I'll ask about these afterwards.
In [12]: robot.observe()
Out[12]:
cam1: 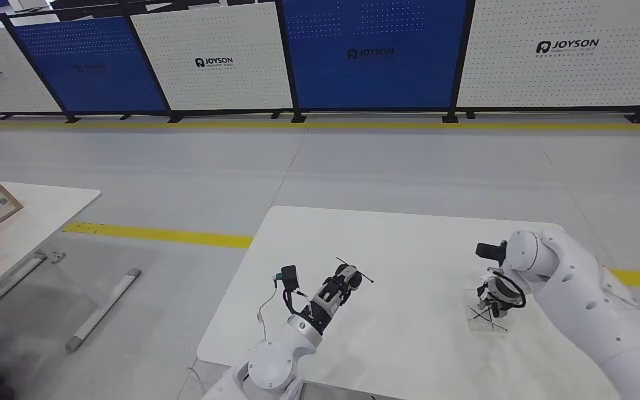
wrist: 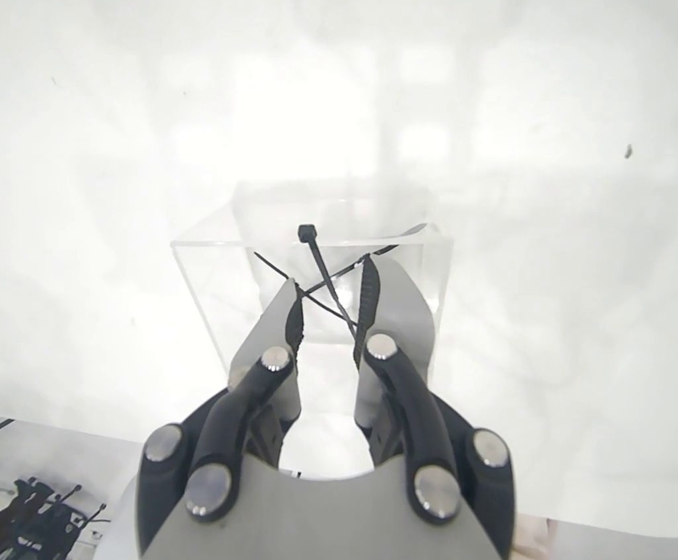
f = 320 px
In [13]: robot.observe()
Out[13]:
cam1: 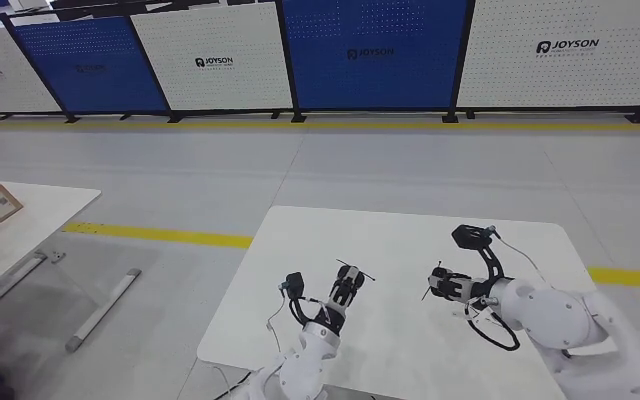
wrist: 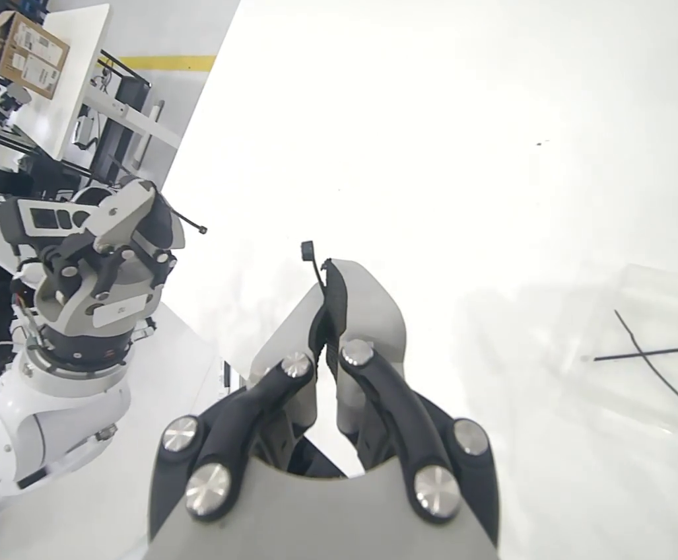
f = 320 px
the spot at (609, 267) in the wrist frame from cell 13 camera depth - 23.0cm
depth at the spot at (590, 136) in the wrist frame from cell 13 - 24.8cm
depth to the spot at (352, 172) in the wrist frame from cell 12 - 11.8cm
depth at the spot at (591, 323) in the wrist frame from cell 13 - 22.9cm
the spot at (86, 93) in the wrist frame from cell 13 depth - 115.0cm
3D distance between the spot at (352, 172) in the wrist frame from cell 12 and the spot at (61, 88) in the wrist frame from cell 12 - 12.1cm
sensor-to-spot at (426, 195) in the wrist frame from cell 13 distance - 30.8cm
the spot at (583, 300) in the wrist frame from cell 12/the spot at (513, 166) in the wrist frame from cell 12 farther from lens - the spot at (583, 300) in the wrist frame from cell 12
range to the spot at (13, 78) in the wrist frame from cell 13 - 107.7cm
